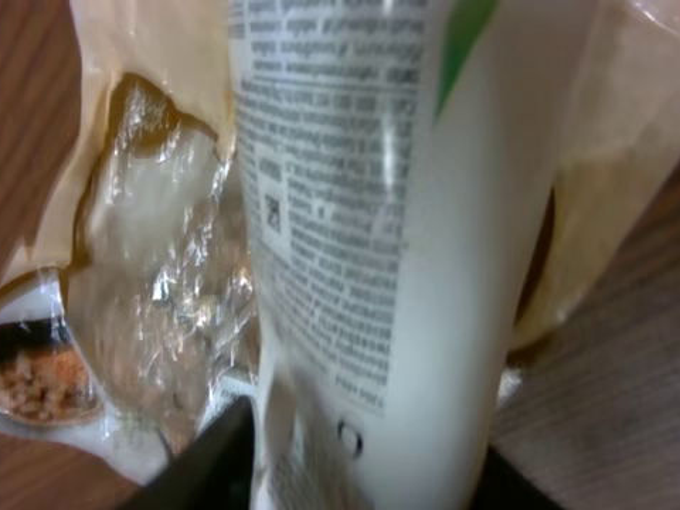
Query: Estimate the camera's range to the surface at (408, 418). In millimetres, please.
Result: 59 millimetres
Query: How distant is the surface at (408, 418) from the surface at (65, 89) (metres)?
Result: 0.165 metres
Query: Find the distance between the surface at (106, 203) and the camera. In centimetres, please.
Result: 16.2 centimetres
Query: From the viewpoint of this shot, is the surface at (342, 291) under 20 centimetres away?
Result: yep
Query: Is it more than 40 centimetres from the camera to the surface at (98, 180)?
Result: nope
